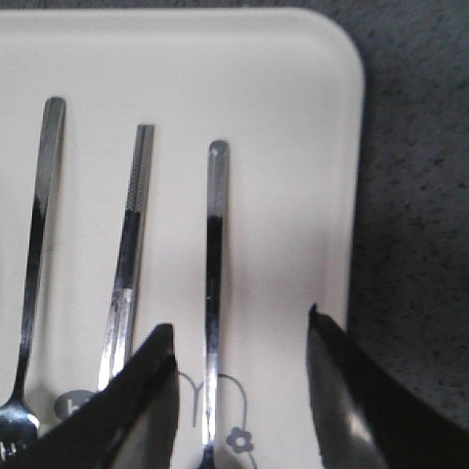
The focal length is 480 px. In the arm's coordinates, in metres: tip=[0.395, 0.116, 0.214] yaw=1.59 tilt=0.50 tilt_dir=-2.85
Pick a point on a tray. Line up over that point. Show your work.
Tray: pixel (266, 80)
Where the gripper would land: (276, 321)
Gap right in the picture ~ -0.001 m
Gap up in the picture ~ 0.108 m
Picture right, in the arm's axes = (cos(yaw), sin(yaw)) = (cos(1.59), sin(1.59)) = (-0.019, 1.000)
Picture up, in the arm's axes = (-sin(yaw), cos(yaw)) = (-1.000, -0.019)
Move = gap right * picture right + gap up * picture up = -0.001 * (-0.019, 1.000) + 0.108 * (-1.000, -0.019) = (-0.108, -0.003) m
Goal = tip + move = (0.395, 0.116) + (-0.108, -0.003) = (0.287, 0.113) m
Distance to move = sqrt((-0.108)**2 + (-0.003)**2) = 0.108 m
Lined up already (within 0.02 m)? 0.108 >= 0.02, so no
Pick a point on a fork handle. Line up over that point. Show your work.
Fork handle: pixel (51, 142)
Where the gripper would land: (276, 321)
Gap right in the picture ~ -0.103 m
Gap up in the picture ~ 0.085 m
Picture right, in the arm's axes = (cos(yaw), sin(yaw)) = (cos(1.59), sin(1.59)) = (-0.019, 1.000)
Picture up, in the arm's axes = (-sin(yaw), cos(yaw)) = (-1.000, -0.019)
Move = gap right * picture right + gap up * picture up = -0.103 * (-0.019, 1.000) + 0.085 * (-1.000, -0.019) = (-0.083, -0.105) m
Goal = tip + move = (0.395, 0.116) + (-0.083, -0.105) = (0.312, 0.011) m
Distance to move = sqrt((-0.083)**2 + (-0.105)**2) = 0.134 m
Lined up already (within 0.02 m)? 0.134 >= 0.02, so no
